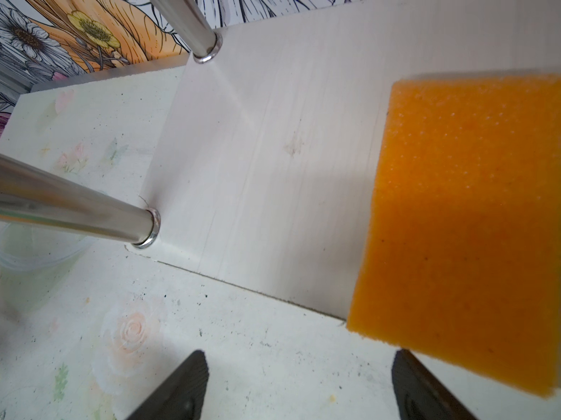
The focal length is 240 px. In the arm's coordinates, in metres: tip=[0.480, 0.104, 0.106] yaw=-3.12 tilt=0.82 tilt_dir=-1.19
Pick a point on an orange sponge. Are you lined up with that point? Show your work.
Orange sponge: pixel (457, 288)
Spot straight below the gripper: (347, 333)
Offset right in the image ≈ 0.060 m
Offset up in the image ≈ 0.026 m
Image right, in the arm's axes = (cos(yaw), sin(yaw)) = (cos(-3.12), sin(-3.12)) = (-1.000, -0.022)
Image up, in the arm's axes = (-sin(yaw), cos(yaw)) = (0.022, -1.000)
Move = offset right · image right + offset up · image up = 0.060 · (-1.000, -0.022) + 0.026 · (0.022, -1.000) = (-0.059, -0.027) m
Goal = tip + move = (0.480, 0.104) + (-0.059, -0.027) = (0.421, 0.077) m
Distance to move = √((-0.059)² + (-0.027)²) = 0.065 m
Lined up (within 0.02 m)? 0.065 ≥ 0.02, so no
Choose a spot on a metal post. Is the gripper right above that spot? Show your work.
Metal post: pixel (48, 202)
Spot straight below the gripper: (347, 333)
Offset right in the image ≈ -0.133 m
Offset up in the image ≈ 0.068 m
Image right, in the arm's axes = (cos(yaw), sin(yaw)) = (cos(-3.12), sin(-3.12)) = (-1.000, -0.022)
Image up, in the arm's axes = (-sin(yaw), cos(yaw)) = (0.022, -1.000)
Move = offset right · image right + offset up · image up = -0.133 · (-1.000, -0.022) + 0.068 · (0.022, -1.000) = (0.134, -0.065) m
Goal = tip + move = (0.480, 0.104) + (0.134, -0.065) = (0.614, 0.039) m
Distance to move = √(0.134² + (-0.065)²) = 0.149 m
Lined up (within 0.02 m)? 0.149 ≥ 0.02, so no
